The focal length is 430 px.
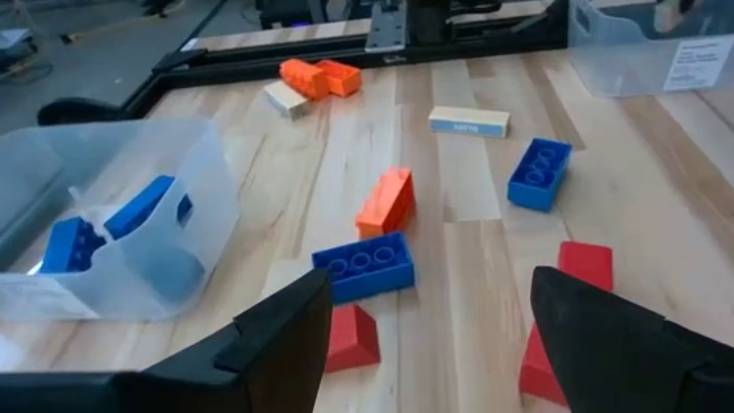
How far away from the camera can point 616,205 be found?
31.1 centimetres

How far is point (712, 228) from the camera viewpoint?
0.923 ft

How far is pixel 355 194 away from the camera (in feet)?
1.213

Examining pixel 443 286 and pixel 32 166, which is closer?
pixel 443 286

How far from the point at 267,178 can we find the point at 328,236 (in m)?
0.106

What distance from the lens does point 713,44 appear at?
1.231 ft

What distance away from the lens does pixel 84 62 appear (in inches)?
124.28

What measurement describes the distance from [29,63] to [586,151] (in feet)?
13.450

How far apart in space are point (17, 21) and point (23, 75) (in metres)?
1.103

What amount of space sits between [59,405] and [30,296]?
31.7 centimetres

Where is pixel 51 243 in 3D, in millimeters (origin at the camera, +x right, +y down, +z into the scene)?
(-230, 28, 322)

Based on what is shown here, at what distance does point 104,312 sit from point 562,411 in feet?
0.954

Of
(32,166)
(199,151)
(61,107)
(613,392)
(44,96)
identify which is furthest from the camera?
(44,96)

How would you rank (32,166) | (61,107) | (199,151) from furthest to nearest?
1. (61,107)
2. (32,166)
3. (199,151)

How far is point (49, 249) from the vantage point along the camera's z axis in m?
0.319

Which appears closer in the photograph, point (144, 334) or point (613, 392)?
point (613, 392)

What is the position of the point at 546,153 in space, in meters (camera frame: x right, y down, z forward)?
(0.147, -0.044, 0.341)

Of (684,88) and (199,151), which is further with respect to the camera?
(684,88)

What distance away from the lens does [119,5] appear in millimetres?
4260

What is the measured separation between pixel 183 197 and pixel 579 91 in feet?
1.303

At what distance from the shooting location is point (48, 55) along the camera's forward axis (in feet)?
11.147

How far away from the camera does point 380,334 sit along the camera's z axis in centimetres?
26.3

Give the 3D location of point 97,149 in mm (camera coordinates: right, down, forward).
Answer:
(-228, -48, 374)
